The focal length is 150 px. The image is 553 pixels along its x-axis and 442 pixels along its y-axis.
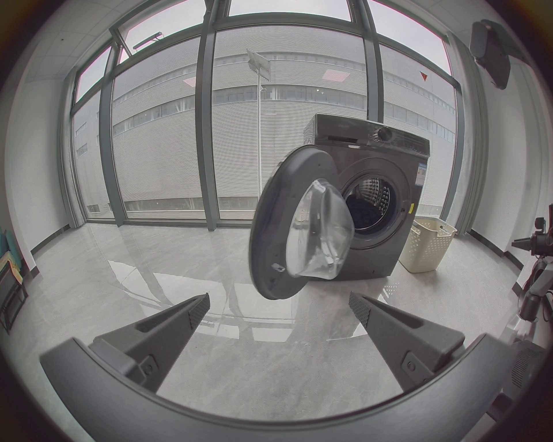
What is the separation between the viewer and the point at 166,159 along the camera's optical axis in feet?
4.04

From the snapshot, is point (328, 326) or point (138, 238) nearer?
point (328, 326)

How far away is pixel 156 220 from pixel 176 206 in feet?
1.16

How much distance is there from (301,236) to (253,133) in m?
1.18

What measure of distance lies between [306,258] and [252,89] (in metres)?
1.39

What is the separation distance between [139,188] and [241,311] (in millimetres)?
1773

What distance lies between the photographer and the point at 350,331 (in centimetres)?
52.3

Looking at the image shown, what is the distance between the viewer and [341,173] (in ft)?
1.83

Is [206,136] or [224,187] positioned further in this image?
[224,187]

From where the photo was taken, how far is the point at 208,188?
124.7 centimetres

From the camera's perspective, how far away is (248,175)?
132.6 cm

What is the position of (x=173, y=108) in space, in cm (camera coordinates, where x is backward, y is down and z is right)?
(-101.6, -104.3, -95.5)

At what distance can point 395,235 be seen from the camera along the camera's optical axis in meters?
0.66

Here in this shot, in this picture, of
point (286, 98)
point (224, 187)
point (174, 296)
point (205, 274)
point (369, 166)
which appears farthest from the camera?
point (224, 187)

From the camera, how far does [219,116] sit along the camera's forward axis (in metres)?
1.10

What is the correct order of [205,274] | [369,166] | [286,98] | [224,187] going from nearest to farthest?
[369,166]
[205,274]
[286,98]
[224,187]

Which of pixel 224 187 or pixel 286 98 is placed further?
pixel 224 187

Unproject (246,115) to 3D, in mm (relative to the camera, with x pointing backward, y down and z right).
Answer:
(-1101, -889, -248)

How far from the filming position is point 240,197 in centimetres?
141.2

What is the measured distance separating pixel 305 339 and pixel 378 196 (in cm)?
74.7

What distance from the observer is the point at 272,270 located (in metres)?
0.29

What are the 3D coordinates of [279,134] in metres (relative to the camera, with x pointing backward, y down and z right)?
(-1.168, -0.730, 0.031)

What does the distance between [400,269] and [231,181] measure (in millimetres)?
1572
